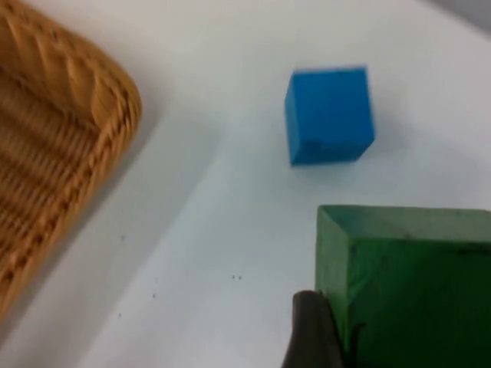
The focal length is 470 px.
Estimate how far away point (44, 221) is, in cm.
26.6
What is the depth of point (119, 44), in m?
0.361
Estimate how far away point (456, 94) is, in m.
0.361
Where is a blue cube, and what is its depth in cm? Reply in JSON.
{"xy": [330, 115], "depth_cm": 30.1}
